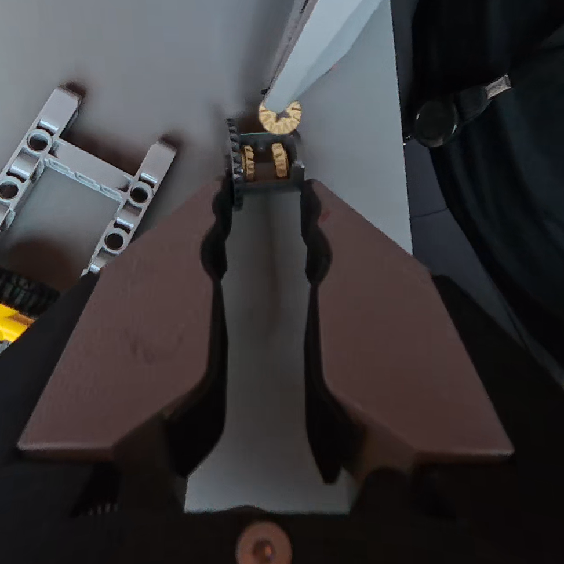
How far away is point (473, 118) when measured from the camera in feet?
0.876

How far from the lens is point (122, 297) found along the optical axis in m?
0.089

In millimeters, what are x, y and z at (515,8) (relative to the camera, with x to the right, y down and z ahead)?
(126, -149, 241)

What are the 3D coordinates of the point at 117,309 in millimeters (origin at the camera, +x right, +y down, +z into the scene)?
(-30, 4, 86)

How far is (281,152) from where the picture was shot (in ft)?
0.474

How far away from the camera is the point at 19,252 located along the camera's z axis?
0.139m

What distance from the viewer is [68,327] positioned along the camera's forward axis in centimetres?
8.3

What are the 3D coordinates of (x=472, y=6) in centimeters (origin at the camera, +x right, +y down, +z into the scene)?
(11.0, -16.1, 25.6)

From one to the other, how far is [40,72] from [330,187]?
10.4 cm

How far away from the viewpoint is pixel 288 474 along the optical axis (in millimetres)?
174

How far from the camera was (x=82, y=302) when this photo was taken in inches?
3.46

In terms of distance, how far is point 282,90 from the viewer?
0.125 meters

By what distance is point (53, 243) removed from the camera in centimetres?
14.1
